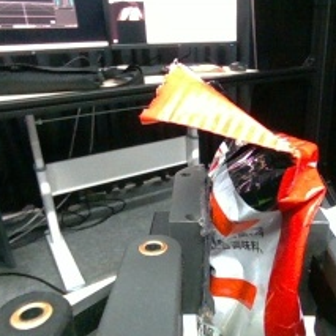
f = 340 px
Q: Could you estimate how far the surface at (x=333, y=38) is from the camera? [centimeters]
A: ~123.3cm
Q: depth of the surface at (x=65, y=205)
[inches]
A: ~75.7in
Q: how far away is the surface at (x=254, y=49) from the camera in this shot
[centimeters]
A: ~130.0cm
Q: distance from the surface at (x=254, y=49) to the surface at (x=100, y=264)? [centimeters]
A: ~109.1cm
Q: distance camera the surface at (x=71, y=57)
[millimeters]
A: ~1426mm
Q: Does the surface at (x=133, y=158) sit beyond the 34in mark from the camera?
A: yes
